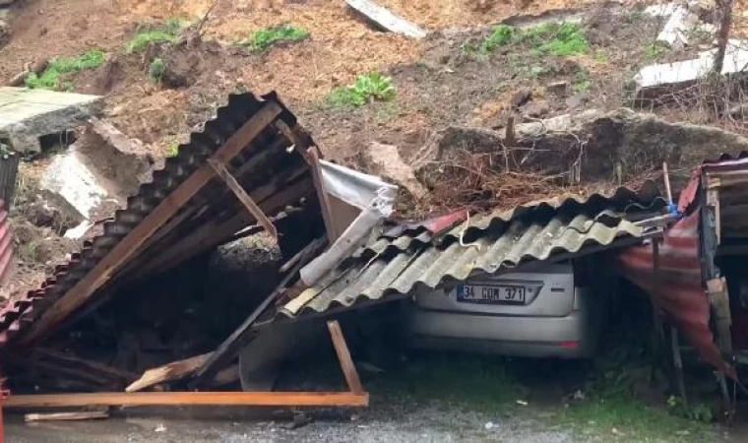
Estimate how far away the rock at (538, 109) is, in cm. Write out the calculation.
Edges: (522, 110), (550, 108)
Real span: about 25.9 cm
Span in pixels = sqrt((550 - 522)^2 + (110 - 108)^2) = 28 px
Focal length: about 1100 px
Distance from the camera = focal length * real span / span in pixels = 1100 * 25.9 / 28 = 1017.5 cm
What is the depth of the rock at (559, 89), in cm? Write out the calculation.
Edges: (546, 88), (570, 88)
Real span: about 23.2 cm
Span in pixels = 570 - 546 = 24 px
Distance from the camera = focal length * real span / span in pixels = 1100 * 23.2 / 24 = 1063.3 cm
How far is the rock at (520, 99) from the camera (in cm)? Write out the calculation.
Edges: (509, 107), (531, 90)
Real span: about 27.1 cm
Span in pixels = sqrt((531 - 509)^2 + (107 - 90)^2) = 28 px
Distance from the camera = focal length * real span / span in pixels = 1100 * 27.1 / 28 = 1064.6 cm
